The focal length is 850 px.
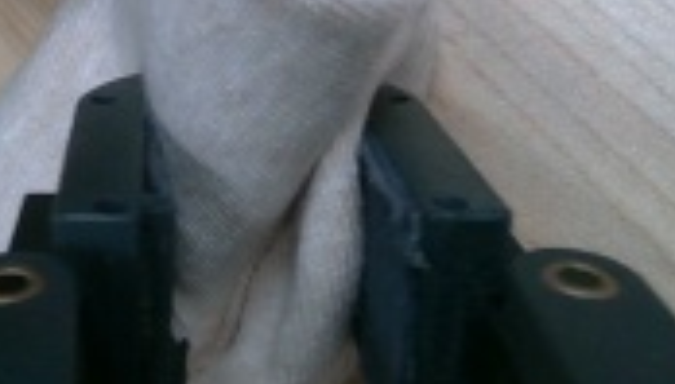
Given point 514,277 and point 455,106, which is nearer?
point 514,277

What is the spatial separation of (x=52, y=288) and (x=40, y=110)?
0.037 m

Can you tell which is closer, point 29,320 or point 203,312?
point 29,320

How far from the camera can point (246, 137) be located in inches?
3.19

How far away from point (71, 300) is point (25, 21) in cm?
8.8

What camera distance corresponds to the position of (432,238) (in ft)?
0.233

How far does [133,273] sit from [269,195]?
0.066ft

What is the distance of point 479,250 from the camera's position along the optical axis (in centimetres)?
7.2

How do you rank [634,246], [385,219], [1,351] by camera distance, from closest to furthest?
[1,351], [385,219], [634,246]

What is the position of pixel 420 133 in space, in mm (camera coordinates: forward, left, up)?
(84, -8, 6)

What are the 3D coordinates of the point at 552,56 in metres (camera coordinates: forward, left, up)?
(0.117, -0.028, 0.018)

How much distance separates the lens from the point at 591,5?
0.386 feet

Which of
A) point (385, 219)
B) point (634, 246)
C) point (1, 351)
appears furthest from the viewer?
point (634, 246)

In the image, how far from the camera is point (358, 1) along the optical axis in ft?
0.261

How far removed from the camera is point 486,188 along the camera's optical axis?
0.075 m

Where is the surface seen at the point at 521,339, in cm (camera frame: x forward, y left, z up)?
(6.7, -1.3, -1.1)

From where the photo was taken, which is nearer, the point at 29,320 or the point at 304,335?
the point at 29,320

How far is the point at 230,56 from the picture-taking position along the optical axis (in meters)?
0.080

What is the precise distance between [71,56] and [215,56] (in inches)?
0.83

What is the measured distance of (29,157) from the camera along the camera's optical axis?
91 millimetres

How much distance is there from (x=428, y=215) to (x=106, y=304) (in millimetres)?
27

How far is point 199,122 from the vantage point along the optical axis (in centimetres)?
8.2
